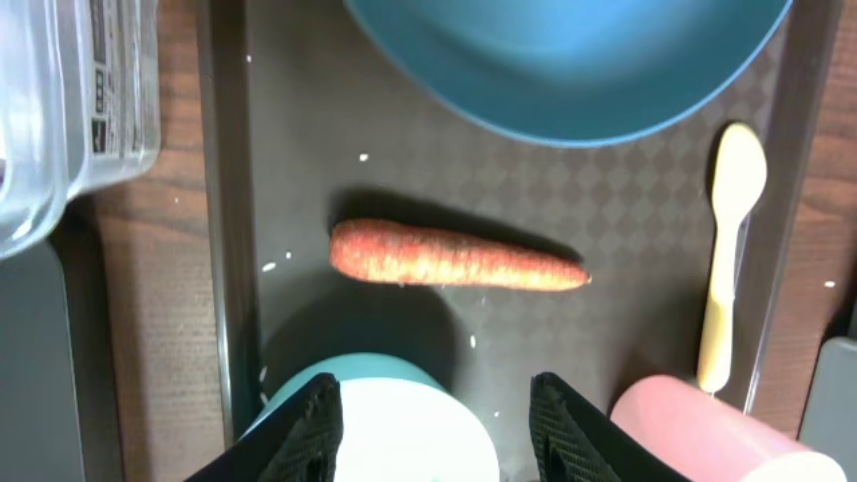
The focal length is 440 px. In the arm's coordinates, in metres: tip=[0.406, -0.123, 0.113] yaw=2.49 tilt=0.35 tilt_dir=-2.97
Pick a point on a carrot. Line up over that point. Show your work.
Carrot: at (384, 252)
Going straight down, the gripper lands at: (375, 279)
Error right in the picture ≈ 0.005 m
Error up in the picture ≈ 0.012 m
Picture right, in the arm's axes = (cos(yaw), sin(yaw)) = (cos(2.49), sin(2.49)) = (-0.795, 0.606)
Picture up, in the arm's axes = (-sin(yaw), cos(yaw)) = (-0.606, -0.795)
Move = error right · picture right + error up · picture up = 0.005 · (-0.795, 0.606) + 0.012 · (-0.606, -0.795) = (-0.011, -0.007) m
Target = tip + move = (0.406, -0.123) + (-0.011, -0.007) = (0.395, -0.130) m
Length of the move = √((-0.011)² + (-0.007)²) = 0.013 m
Lined up already (within 0.02 m)? 0.013 < 0.02, so yes
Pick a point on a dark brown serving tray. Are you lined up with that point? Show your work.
Dark brown serving tray: at (311, 105)
Going straight down, the gripper lands at: (375, 279)
Error right in the picture ≈ -0.024 m
Error up in the picture ≈ 0.072 m
Picture right, in the arm's axes = (cos(yaw), sin(yaw)) = (cos(2.49), sin(2.49)) = (-0.795, 0.606)
Picture up, in the arm's axes = (-sin(yaw), cos(yaw)) = (-0.606, -0.795)
Move = error right · picture right + error up · picture up = -0.024 · (-0.795, 0.606) + 0.072 · (-0.606, -0.795) = (-0.025, -0.072) m
Target = tip + move = (0.406, -0.123) + (-0.025, -0.072) = (0.381, -0.195) m
Length of the move = √((-0.025)² + (-0.072)²) = 0.076 m
Lined up (within 0.02 m)? 0.076 ≥ 0.02, so no
